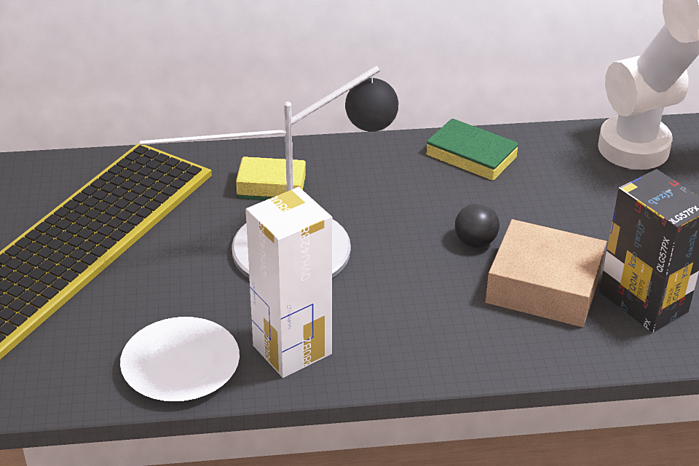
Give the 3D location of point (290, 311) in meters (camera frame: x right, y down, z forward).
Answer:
(-0.066, 0.089, 1.375)

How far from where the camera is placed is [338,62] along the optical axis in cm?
194.9

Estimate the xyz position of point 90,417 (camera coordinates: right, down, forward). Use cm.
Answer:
(-29.5, 21.0, 138.2)

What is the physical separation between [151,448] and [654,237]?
136.1 centimetres

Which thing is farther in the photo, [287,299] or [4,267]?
[4,267]

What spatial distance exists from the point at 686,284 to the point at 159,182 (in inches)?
28.53

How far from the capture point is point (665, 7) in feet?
5.146

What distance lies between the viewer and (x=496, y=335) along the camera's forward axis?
1494mm

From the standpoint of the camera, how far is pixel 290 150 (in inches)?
59.25

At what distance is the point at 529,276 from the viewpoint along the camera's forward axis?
1.502 metres

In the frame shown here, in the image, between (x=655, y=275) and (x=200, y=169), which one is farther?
(x=200, y=169)

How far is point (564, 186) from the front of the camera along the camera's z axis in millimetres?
1732

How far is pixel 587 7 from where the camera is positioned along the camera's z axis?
6.356 feet

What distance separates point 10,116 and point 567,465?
1.328 m

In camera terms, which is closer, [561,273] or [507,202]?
[561,273]

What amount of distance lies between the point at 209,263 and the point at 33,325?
0.241 m

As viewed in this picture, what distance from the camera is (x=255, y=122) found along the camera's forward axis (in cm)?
200.3
